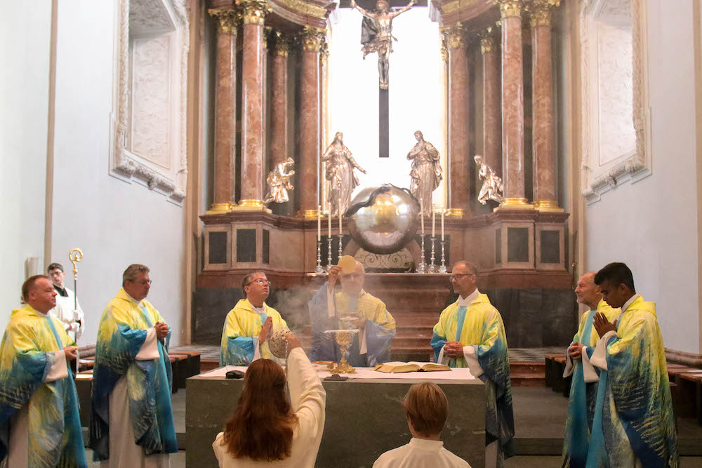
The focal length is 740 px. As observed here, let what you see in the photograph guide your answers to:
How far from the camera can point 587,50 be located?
508 inches

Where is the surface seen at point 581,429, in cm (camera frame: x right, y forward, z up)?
(163, 518, -138)

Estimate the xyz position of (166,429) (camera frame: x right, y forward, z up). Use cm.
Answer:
(-134, 531, -141)

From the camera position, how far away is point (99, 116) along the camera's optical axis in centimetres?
991

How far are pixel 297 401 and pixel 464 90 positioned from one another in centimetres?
1200

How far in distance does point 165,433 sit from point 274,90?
10348 millimetres

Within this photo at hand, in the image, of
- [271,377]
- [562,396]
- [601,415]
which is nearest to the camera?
[271,377]

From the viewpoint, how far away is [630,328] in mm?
4414

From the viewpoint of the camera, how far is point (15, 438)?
15.4 ft

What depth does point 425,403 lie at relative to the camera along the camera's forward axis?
289cm

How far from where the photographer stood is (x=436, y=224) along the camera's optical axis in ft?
44.8

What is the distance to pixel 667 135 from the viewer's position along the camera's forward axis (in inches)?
355

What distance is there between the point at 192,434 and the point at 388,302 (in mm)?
6546

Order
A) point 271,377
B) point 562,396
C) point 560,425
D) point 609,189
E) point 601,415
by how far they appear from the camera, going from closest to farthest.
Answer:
point 271,377 → point 601,415 → point 560,425 → point 562,396 → point 609,189

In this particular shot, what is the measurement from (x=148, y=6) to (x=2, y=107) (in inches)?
214

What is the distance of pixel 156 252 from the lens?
39.4ft

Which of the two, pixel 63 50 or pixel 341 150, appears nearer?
pixel 63 50

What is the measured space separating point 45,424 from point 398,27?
13.1 meters

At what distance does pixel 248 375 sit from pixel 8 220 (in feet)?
19.6

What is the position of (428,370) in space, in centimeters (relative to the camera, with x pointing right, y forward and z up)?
(52, 494, -92)

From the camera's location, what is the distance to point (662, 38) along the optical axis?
362 inches

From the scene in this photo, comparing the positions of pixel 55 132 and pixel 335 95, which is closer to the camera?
pixel 55 132

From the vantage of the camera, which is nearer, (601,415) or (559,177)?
(601,415)
